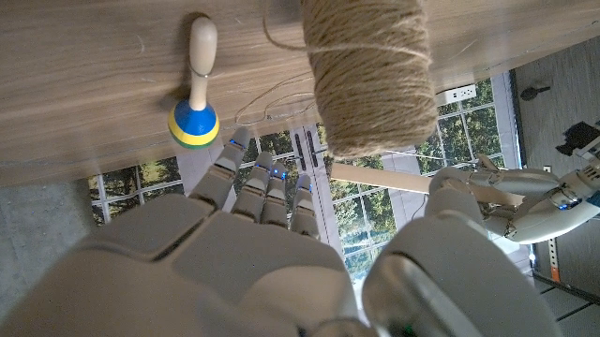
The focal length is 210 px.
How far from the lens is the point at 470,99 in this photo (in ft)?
2.888

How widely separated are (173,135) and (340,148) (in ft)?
0.718

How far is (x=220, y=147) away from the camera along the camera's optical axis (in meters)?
0.719

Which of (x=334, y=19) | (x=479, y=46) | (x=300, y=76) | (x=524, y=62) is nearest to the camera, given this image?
(x=334, y=19)

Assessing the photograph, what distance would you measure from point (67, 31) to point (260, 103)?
0.794ft

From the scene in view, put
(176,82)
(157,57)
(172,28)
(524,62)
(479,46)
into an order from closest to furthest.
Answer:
(172,28) → (157,57) → (176,82) → (479,46) → (524,62)

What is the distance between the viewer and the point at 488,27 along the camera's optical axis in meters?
0.285

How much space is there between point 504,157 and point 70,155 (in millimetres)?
1403

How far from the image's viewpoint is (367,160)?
2.652 ft

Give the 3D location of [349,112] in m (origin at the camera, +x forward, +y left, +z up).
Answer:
(0.114, -0.025, 0.032)

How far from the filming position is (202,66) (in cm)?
15.9

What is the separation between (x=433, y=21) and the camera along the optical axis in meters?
0.226

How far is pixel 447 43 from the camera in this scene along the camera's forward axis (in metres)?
0.307

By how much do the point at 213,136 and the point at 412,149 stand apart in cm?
80.4

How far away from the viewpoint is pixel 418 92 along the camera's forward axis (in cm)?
10.8

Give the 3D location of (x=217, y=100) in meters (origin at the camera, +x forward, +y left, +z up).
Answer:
(0.293, 0.121, 0.098)

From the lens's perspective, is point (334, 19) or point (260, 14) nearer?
point (334, 19)

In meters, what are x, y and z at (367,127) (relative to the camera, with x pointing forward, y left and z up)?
(0.111, -0.034, 0.023)

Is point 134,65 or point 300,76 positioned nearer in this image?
point 134,65

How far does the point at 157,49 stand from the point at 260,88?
0.143 metres

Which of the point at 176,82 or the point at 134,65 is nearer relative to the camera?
the point at 134,65

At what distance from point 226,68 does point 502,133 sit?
1.158m

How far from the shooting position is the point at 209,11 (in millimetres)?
136
